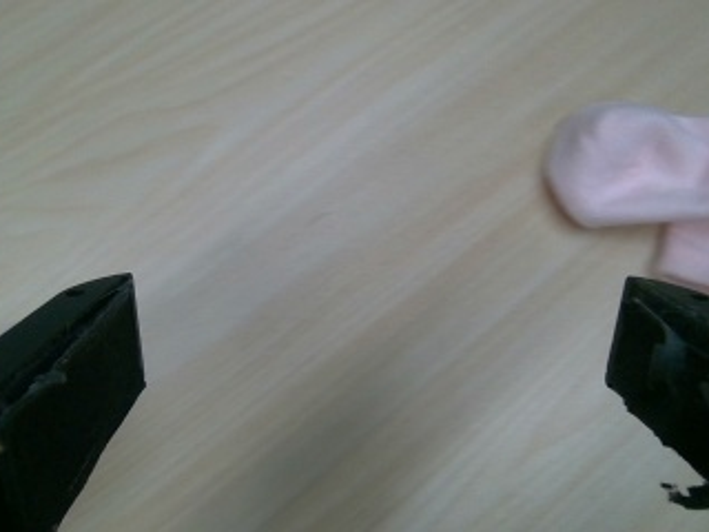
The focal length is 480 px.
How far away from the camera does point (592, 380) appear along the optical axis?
17.4 centimetres

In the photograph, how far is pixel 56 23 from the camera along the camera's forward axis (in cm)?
20.9

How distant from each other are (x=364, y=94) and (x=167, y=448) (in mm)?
158

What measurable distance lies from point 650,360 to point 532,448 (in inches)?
3.71

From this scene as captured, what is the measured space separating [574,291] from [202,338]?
0.14 meters

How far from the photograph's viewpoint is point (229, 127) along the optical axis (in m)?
0.20

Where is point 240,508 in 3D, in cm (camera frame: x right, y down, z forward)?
(-3.6, 7.7, 15.1)

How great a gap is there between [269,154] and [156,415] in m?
0.11

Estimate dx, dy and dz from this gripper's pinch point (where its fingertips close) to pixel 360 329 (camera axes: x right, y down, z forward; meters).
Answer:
(-0.002, 0.015, 0.059)

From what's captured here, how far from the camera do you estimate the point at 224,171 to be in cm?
19.0

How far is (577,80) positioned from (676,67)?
49 mm

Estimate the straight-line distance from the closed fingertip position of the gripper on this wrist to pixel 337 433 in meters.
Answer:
0.07

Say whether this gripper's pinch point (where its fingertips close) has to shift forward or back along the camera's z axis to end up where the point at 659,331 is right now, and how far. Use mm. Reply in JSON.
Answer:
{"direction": "back", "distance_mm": 33}

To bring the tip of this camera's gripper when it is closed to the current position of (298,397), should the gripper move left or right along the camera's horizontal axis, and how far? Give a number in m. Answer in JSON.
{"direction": "left", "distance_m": 0.023}

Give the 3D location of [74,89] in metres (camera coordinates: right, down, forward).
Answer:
(-0.119, -0.075, 0.198)

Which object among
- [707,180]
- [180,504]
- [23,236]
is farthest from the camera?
[707,180]

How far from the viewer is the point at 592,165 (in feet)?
0.62

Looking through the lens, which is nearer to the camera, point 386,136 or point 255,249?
point 255,249

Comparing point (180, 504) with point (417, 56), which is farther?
point (417, 56)

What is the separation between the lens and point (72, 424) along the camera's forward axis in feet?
0.21

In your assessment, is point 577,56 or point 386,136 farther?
point 577,56

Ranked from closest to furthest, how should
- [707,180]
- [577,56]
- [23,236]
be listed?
[23,236]
[707,180]
[577,56]

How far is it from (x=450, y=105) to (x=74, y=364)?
0.601ft

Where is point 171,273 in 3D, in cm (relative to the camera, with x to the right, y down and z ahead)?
(-6.8, 0.3, 17.4)

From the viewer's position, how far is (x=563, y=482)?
161 millimetres

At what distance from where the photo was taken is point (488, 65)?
217 millimetres

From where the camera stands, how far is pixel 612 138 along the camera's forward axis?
0.617 feet
